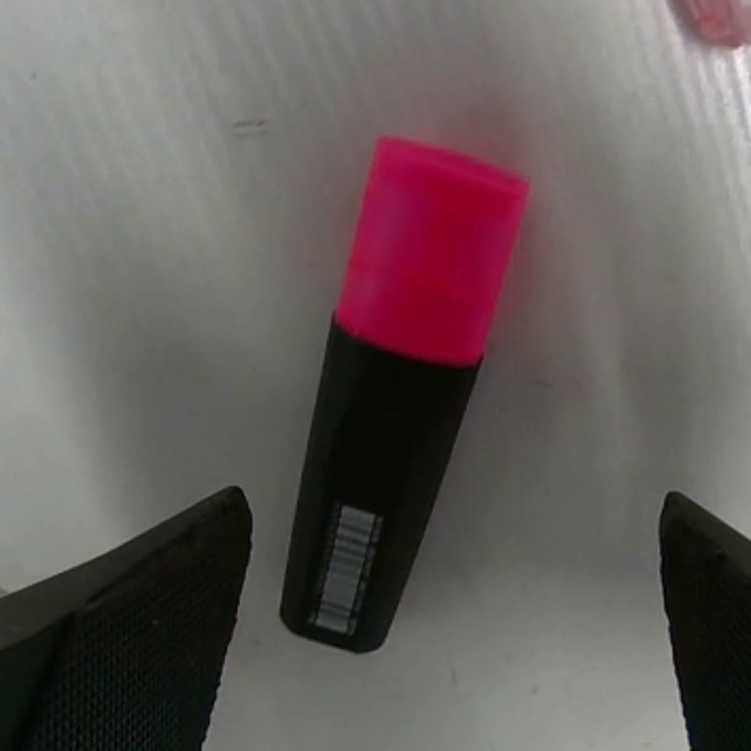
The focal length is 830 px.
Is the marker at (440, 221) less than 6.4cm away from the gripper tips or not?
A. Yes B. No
A
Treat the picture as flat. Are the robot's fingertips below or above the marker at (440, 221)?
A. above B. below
B
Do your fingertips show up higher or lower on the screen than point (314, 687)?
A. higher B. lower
A
